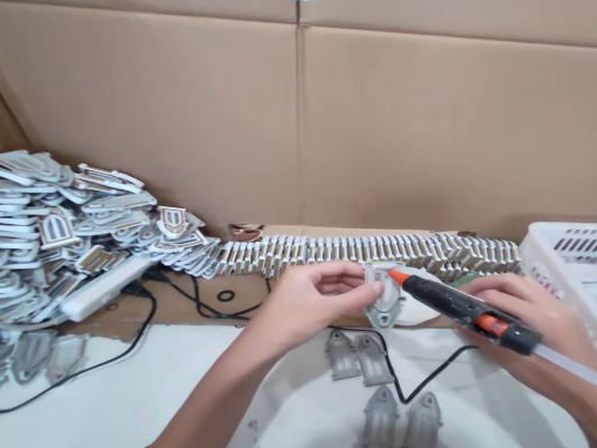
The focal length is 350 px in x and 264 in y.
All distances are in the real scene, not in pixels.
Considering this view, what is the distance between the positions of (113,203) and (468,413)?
539mm

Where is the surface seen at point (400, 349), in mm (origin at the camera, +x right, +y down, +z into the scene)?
(138, 219, 463)

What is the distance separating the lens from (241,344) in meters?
0.266

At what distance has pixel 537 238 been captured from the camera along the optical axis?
44.8 cm

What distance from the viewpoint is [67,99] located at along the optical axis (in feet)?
1.491

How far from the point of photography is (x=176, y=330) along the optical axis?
1.667 ft

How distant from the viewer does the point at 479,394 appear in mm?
406

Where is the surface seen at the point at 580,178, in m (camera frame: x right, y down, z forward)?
(0.423, -0.089, 0.452)

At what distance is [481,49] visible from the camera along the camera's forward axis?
1.100 ft

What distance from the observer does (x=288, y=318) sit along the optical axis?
26.7cm

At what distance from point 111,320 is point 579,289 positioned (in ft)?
1.953

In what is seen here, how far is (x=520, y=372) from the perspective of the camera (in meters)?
0.226

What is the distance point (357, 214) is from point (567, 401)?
39.1 centimetres

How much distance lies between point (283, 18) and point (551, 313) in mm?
427

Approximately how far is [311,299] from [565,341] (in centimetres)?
18.0

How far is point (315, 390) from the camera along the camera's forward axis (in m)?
0.427

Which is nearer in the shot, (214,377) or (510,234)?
(214,377)

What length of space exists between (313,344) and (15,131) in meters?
0.515

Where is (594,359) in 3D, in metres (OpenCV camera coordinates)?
(0.205, 0.126, 0.220)
